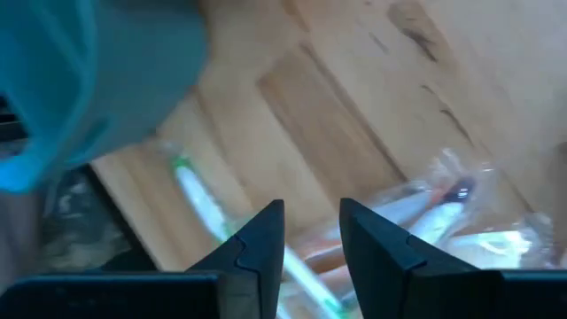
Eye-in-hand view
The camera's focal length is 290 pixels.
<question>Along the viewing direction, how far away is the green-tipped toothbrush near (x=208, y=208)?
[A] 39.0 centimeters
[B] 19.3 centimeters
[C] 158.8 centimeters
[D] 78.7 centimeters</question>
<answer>[B]</answer>
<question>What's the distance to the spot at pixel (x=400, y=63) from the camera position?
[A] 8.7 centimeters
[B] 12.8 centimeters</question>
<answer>[B]</answer>
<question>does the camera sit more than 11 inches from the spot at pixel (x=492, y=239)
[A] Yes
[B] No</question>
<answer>[B]</answer>
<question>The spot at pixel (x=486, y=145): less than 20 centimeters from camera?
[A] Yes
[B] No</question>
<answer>[A]</answer>
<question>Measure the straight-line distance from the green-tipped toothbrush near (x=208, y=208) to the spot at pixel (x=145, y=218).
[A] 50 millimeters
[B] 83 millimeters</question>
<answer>[B]</answer>
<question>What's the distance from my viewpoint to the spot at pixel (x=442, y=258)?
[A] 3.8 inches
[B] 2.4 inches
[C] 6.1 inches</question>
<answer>[B]</answer>
